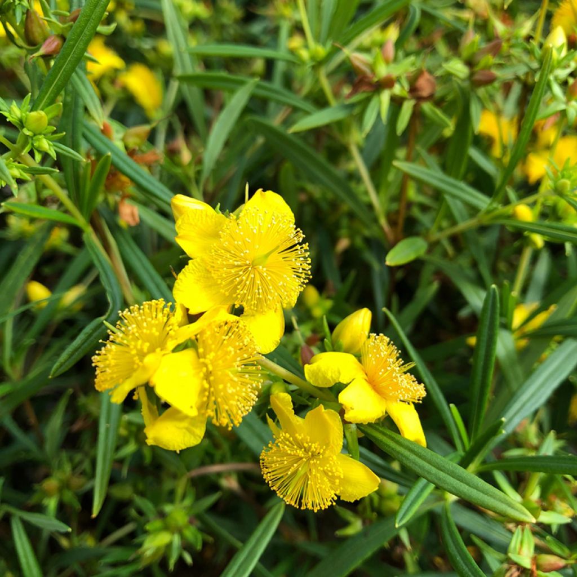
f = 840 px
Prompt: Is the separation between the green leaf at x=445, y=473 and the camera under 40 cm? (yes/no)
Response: Yes

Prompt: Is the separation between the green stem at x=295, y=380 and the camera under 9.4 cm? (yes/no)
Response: No

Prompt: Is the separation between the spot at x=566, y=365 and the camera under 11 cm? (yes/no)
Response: No

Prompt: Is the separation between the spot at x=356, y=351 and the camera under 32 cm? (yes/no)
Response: Yes

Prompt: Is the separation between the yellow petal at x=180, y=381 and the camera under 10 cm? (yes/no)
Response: No

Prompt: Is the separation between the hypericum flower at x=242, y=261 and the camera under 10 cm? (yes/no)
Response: No

